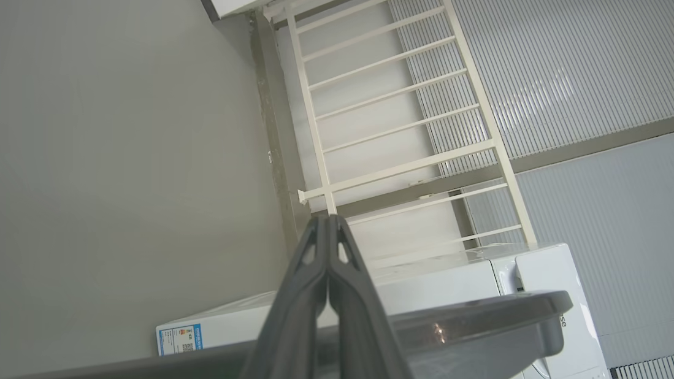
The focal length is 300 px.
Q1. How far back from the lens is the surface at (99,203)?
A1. About 58 centimeters.

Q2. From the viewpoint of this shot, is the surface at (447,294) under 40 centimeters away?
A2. No.

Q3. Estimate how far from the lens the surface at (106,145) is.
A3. About 62 centimeters.

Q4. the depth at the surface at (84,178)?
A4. About 57 centimeters.

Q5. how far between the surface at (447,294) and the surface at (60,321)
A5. About 63 centimeters.

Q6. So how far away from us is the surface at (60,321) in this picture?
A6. About 48 centimeters.

